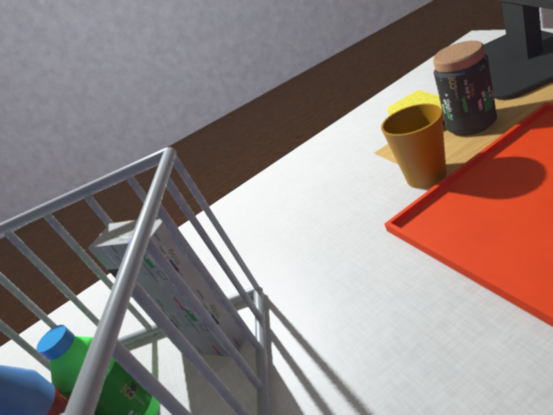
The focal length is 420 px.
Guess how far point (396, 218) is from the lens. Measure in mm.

It's roughly 511 millimetres from the lens.

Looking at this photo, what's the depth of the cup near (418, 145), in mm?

It's about 507 millimetres away.

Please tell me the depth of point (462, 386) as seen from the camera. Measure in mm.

Estimated at 338 millimetres.

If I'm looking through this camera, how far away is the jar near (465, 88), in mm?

The jar near (465, 88) sits about 559 millimetres away.

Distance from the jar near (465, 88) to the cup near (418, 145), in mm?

That's roughly 126 millimetres.

